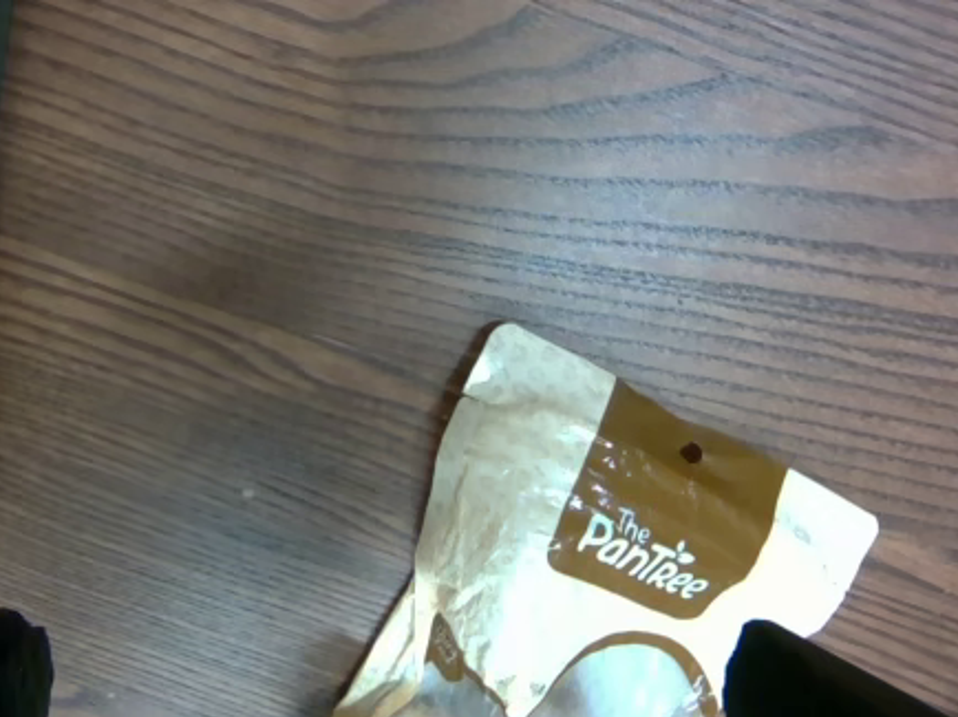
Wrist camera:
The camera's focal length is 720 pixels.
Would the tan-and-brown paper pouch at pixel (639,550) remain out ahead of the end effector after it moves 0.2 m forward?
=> No.
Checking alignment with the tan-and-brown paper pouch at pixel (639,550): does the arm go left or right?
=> Right.
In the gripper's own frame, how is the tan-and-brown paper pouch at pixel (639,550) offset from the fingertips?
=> Right: 0.084 m, down: 0.071 m, forward: 0.113 m.
